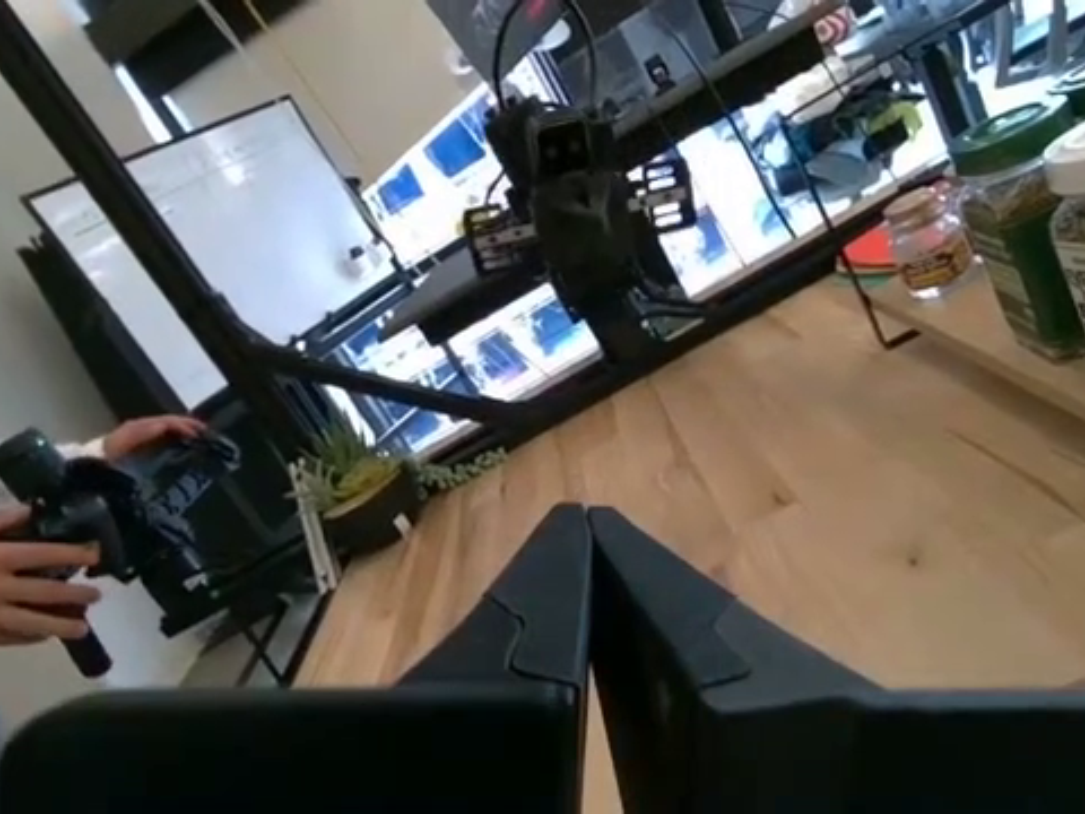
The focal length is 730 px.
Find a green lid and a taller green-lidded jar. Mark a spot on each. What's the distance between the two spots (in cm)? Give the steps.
Green lid: pixel (1009, 139), depth ≈ 29.9 cm
Taller green-lidded jar: pixel (1009, 202), depth ≈ 30.4 cm
Gap in the image plane ≈ 2.5 cm
Depth gap = 30.4 − 29.9 = 0.5 cm
Straight-line distance = √(gap in the image plane² + depth gap²) = √(2.5² + 0.5²) = 2.5 cm
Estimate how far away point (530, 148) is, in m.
0.605
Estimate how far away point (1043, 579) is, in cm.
29.2
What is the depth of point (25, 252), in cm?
249.8
